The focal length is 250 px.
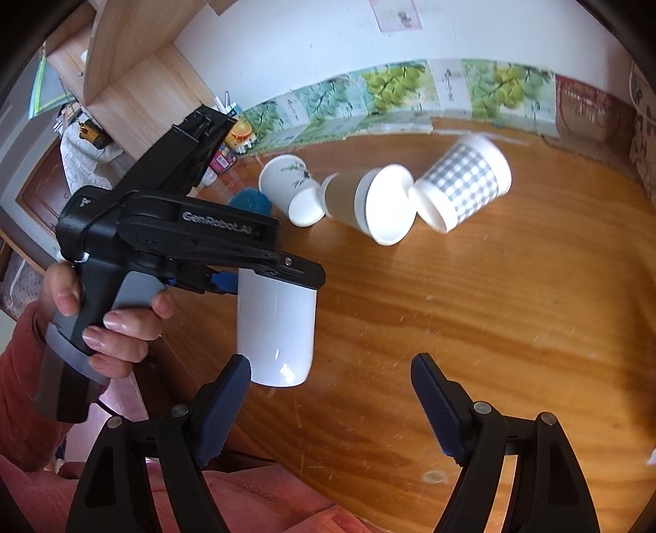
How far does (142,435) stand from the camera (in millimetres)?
57

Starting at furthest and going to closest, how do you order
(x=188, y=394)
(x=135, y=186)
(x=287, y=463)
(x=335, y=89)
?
(x=188, y=394) → (x=335, y=89) → (x=287, y=463) → (x=135, y=186)

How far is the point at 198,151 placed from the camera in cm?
11.8

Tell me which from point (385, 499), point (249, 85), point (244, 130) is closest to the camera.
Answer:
point (385, 499)

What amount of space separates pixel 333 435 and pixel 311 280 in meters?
0.121

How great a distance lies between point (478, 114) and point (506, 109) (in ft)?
0.183

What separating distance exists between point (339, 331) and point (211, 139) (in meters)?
0.179

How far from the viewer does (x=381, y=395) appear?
0.176 meters

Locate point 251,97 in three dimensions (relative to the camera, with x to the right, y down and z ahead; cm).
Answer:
(-20.7, -49.2, 48.7)

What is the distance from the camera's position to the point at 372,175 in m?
0.196

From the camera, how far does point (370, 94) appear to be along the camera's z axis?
1.250 feet

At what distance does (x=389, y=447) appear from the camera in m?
0.154

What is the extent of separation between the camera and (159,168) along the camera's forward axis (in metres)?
0.099

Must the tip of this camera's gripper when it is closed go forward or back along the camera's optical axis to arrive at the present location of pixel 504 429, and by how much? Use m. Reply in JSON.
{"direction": "back", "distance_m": 0.072}

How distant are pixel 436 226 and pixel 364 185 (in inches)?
3.11

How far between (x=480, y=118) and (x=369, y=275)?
1.129 feet

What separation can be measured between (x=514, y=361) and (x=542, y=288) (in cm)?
6.8

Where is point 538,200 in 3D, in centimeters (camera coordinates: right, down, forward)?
(22.0, -9.4, 19.0)

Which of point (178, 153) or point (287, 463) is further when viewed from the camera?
point (287, 463)

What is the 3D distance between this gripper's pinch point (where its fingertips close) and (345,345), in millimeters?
81

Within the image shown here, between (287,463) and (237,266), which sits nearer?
(237,266)

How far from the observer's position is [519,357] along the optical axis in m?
0.144

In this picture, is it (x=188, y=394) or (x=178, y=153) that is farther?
(x=188, y=394)

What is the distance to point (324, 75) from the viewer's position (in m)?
0.371

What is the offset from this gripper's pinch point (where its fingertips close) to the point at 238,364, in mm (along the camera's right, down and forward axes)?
(-42, -4, -28)

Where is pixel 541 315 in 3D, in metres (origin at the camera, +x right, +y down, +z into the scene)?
(0.165, 0.020, 0.148)

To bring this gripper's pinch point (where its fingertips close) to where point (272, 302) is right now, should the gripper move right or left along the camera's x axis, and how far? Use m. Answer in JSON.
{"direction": "left", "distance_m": 0.039}
